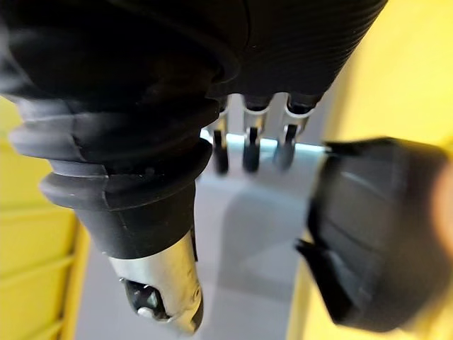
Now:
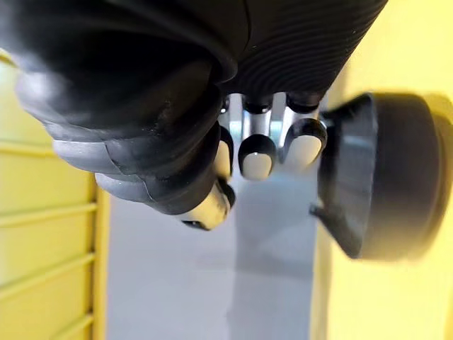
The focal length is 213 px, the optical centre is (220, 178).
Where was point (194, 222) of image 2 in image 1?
on the gripper
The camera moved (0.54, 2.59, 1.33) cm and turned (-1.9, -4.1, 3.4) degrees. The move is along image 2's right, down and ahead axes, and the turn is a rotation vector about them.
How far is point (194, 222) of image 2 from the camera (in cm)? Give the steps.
In image 1: it moves with the camera, so can't triangulate
Depth ≈ 10.9 cm
